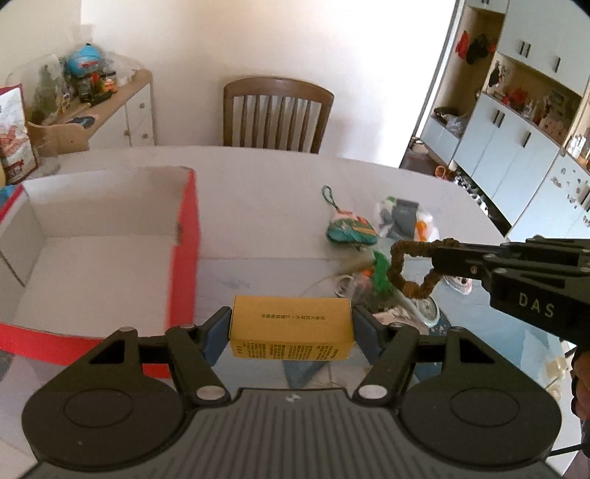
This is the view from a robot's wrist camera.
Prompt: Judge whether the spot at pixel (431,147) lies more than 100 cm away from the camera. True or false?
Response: True

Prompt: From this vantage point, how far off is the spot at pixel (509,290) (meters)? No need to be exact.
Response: I'd say 0.10 m.

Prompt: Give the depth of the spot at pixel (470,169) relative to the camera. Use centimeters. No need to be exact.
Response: I'd estimate 207 cm.

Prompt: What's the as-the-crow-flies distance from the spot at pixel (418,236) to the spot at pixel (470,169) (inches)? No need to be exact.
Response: approx 91 in

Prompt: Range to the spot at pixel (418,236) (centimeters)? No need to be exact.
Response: Somewhere near 38 cm.

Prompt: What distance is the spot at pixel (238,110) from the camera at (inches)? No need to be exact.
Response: The camera is 39 in from the spot at pixel (238,110).

